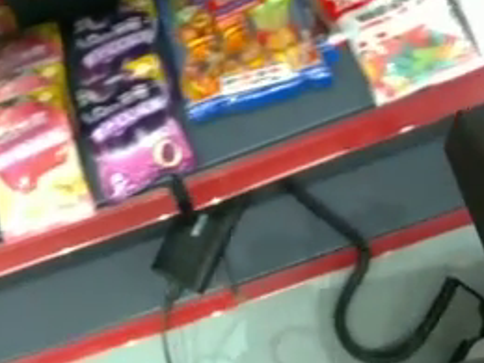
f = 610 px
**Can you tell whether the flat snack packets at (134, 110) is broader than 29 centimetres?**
no

